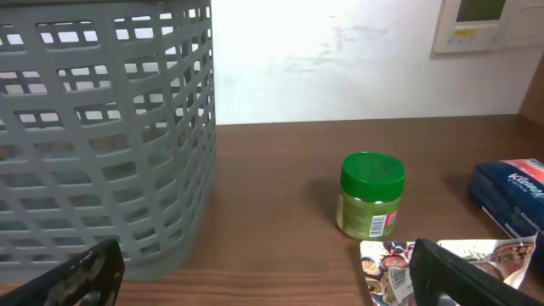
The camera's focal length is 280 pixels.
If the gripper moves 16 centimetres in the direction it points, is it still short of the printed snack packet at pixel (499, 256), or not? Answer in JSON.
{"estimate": false}
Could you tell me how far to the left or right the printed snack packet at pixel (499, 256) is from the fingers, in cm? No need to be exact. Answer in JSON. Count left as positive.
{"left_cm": -19}
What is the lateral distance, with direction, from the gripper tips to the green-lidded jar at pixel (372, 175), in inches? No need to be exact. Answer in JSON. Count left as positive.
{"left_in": -4}
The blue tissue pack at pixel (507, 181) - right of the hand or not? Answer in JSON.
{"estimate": true}
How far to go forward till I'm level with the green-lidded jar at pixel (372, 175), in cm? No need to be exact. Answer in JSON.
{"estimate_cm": 17}
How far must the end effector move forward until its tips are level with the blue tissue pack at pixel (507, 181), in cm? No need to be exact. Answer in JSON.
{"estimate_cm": 20}
